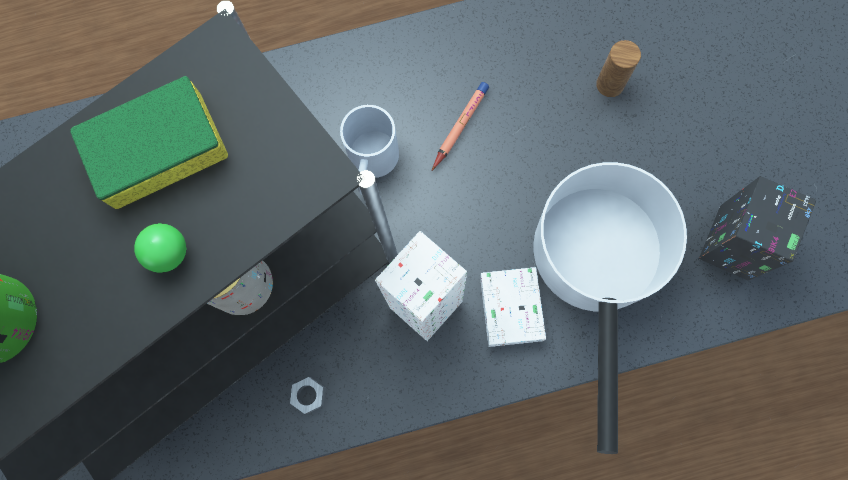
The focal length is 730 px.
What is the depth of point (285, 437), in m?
0.910
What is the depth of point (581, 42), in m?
1.020
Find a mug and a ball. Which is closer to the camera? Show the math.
Mug: pixel (370, 138), depth ≈ 99.2 cm
Ball: pixel (160, 248), depth ≈ 57.9 cm
Compare the depths: 57.9 < 99.2
Answer: ball
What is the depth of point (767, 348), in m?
1.774
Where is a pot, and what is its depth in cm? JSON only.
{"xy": [609, 256], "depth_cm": 94.7}
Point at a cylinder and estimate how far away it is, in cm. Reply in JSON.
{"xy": [618, 68], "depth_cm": 92.0}
